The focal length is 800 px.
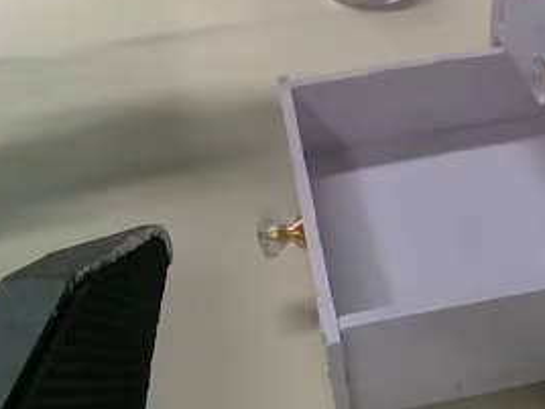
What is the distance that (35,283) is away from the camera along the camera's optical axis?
76mm

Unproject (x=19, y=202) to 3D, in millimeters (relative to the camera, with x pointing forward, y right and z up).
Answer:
(404, -121, 1)

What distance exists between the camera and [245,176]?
0.395m

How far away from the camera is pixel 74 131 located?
0.443 m

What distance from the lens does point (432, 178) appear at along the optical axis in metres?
0.354

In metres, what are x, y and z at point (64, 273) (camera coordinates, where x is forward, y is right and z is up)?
(0.078, -0.019, -0.006)

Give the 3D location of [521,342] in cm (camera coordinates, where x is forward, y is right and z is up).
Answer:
(26.0, 8.3, -4.6)

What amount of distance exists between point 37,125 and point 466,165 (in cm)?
23.8

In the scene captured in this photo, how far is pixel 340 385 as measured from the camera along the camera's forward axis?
26.2 centimetres

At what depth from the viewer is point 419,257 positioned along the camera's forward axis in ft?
1.053

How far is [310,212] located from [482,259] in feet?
0.255

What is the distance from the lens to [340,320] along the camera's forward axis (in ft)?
0.814

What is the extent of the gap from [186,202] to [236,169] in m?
0.032

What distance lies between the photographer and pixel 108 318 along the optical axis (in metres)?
0.082

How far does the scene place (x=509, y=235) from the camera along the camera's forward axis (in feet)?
1.056
